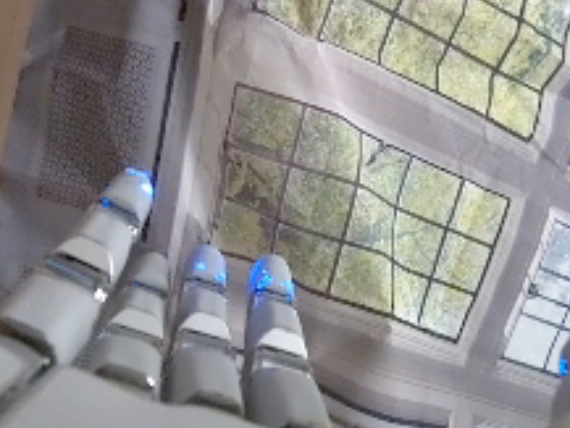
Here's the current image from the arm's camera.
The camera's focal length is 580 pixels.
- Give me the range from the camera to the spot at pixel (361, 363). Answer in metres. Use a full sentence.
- Along the camera's viewing axis, the spot at pixel (361, 363) is 0.593 metres out.
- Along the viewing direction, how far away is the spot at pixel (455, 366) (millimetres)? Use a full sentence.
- In this image, the depth of the spot at pixel (455, 366) is roughly 677 millimetres.
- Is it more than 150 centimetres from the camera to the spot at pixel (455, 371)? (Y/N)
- N
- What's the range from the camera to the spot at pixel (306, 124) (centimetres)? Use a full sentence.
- The spot at pixel (306, 124) appears at a camera distance of 57.3 centimetres.
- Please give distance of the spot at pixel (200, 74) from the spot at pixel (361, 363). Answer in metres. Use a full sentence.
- The distance of the spot at pixel (200, 74) from the spot at pixel (361, 363) is about 0.313 metres.
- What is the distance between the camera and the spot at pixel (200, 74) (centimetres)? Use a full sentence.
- The estimated depth of the spot at pixel (200, 74) from the camera is 58.2 centimetres.
